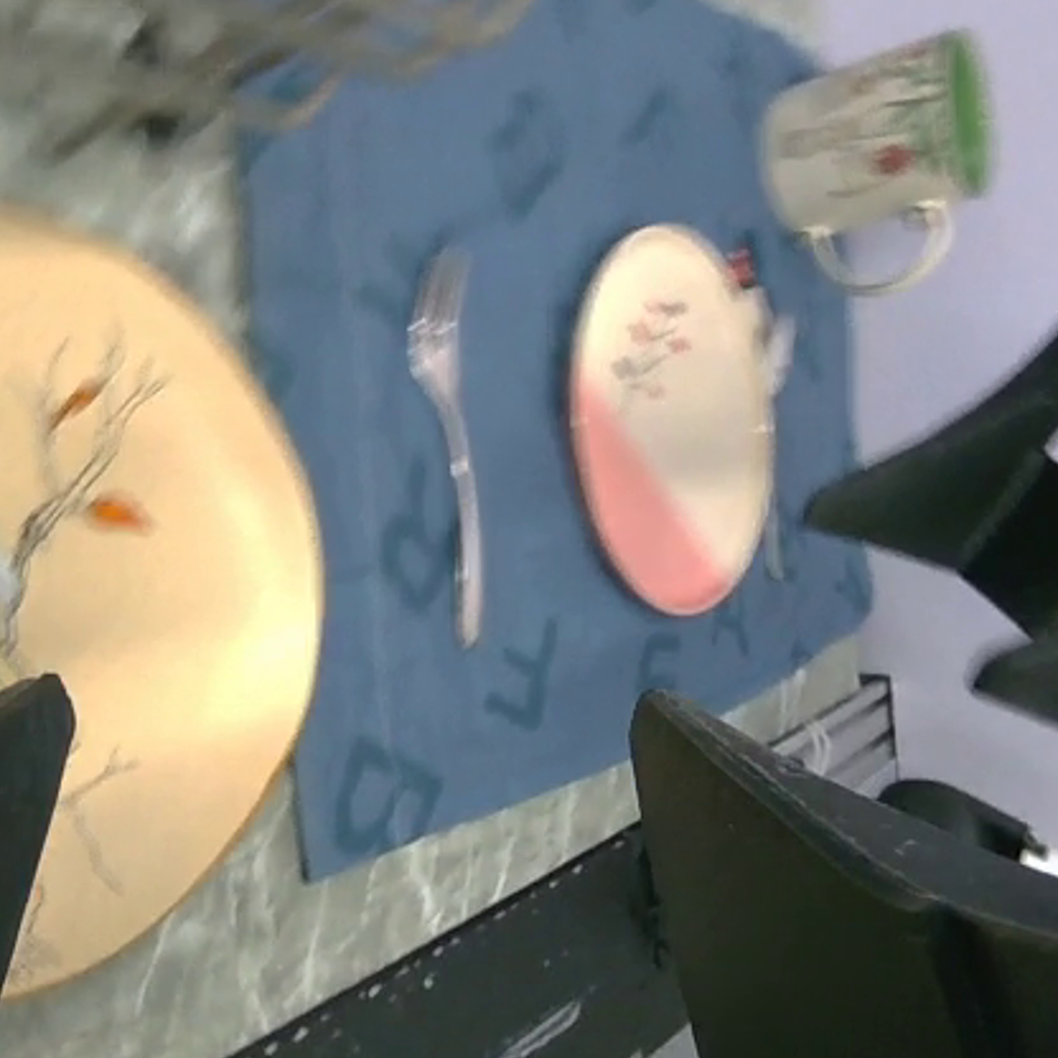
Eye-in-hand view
10 inches: is the white mug near [871, 143] wider than that? (yes/no)
no

What's the distance from my viewpoint to the white mug near [871, 143], in inches? Roughly is fine. Number only.
24

